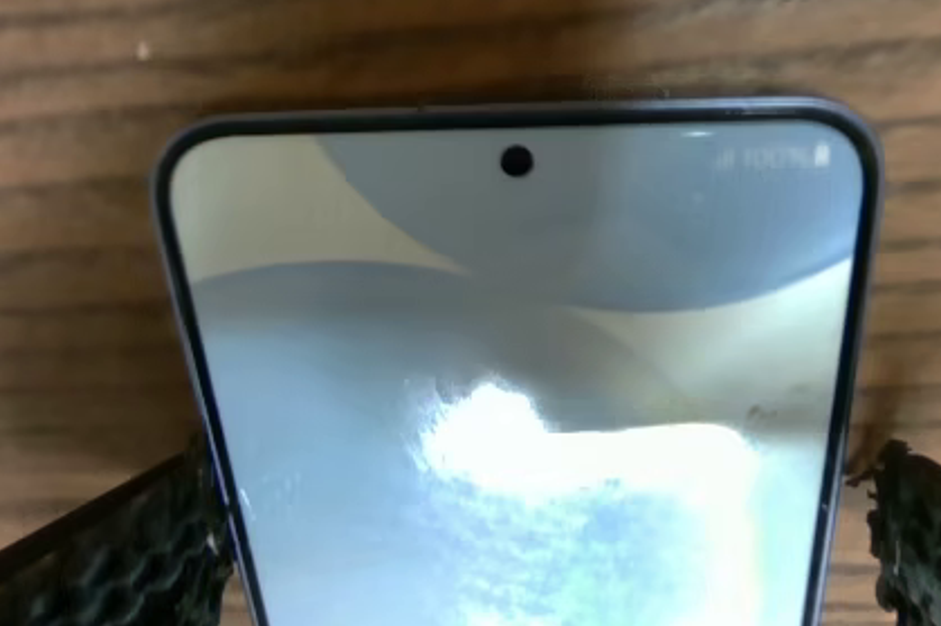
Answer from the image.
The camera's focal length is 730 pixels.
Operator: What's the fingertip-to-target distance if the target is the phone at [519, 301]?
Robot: 29 mm
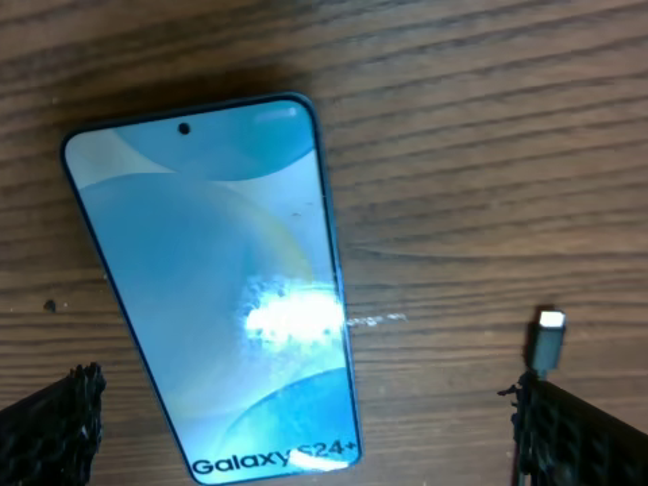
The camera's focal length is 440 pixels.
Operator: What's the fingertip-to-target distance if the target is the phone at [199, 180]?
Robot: 64 mm
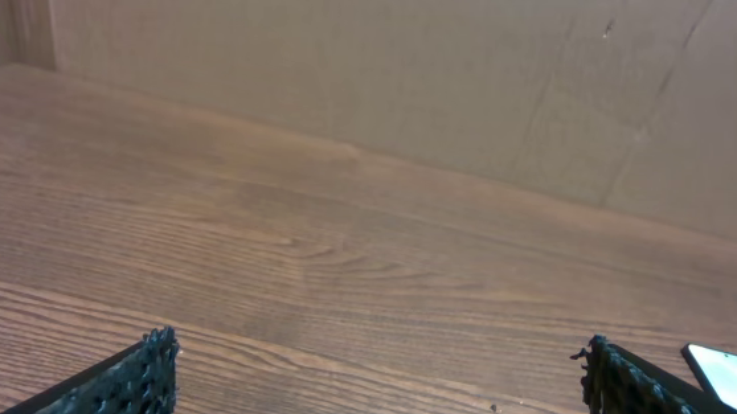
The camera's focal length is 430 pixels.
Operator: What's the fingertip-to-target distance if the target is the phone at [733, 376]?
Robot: 404 mm
